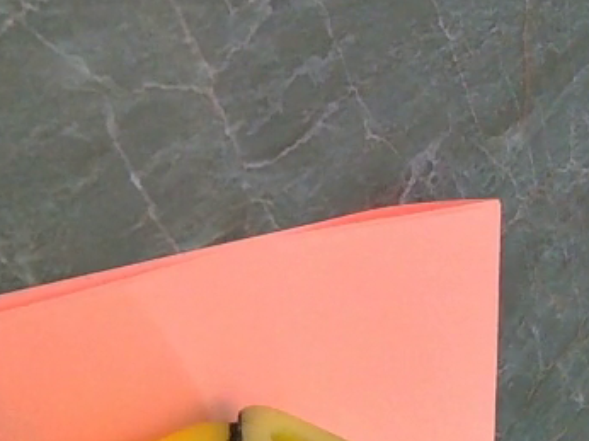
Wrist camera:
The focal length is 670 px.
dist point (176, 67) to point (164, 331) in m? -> Looks like 0.033m.
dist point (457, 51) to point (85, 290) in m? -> Looks like 0.074m.
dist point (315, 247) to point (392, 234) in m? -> Looks like 0.016m.
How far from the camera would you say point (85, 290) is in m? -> 0.076m, roughly.
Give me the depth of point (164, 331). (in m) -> It's 0.083m away.
